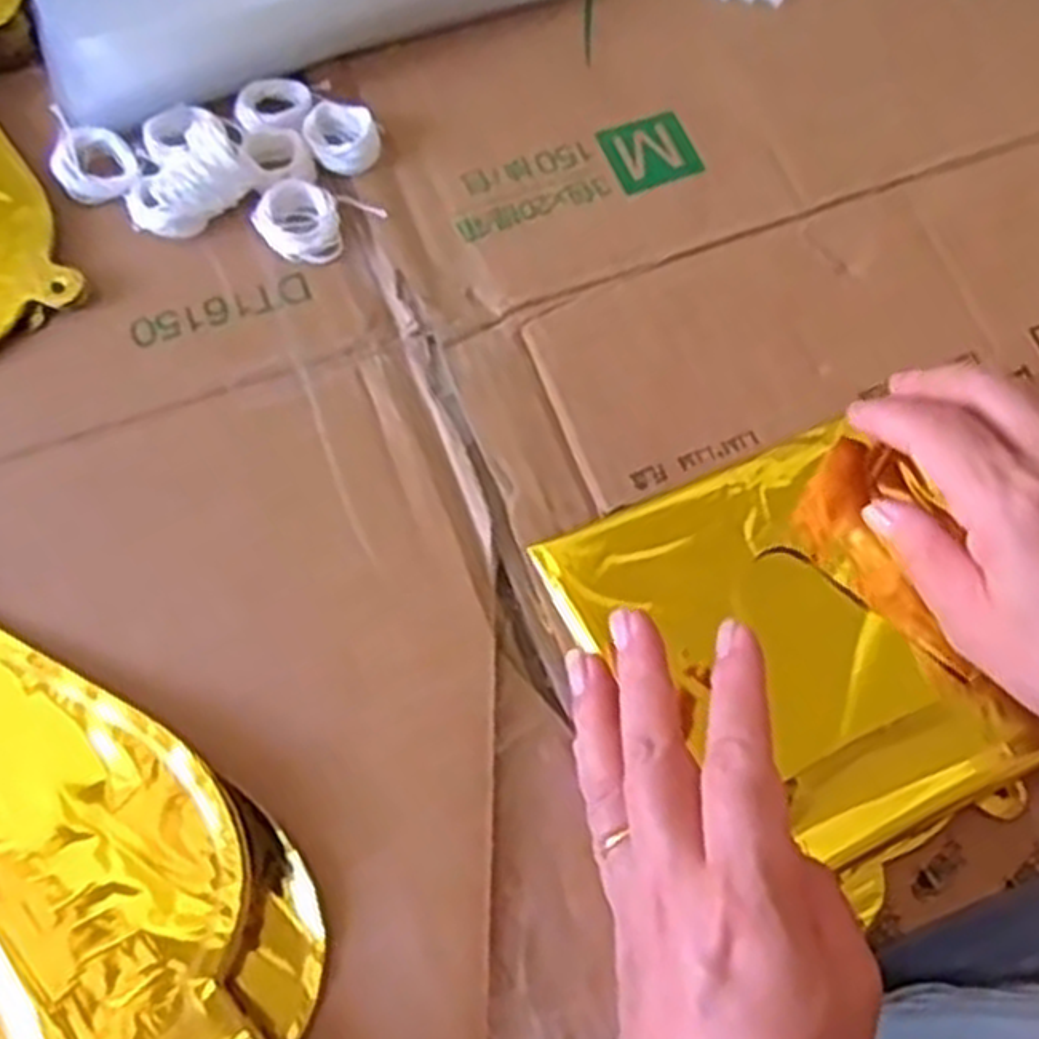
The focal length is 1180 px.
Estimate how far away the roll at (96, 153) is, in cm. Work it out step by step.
Endpoints: (48, 164), (142, 164)
Actual span ~ 3.5 cm
Span in the image = 142 - 48 = 94 px
Depth = focal length * actual span / span in the image = 1180 * 3.5 / 94 = 43.9 cm
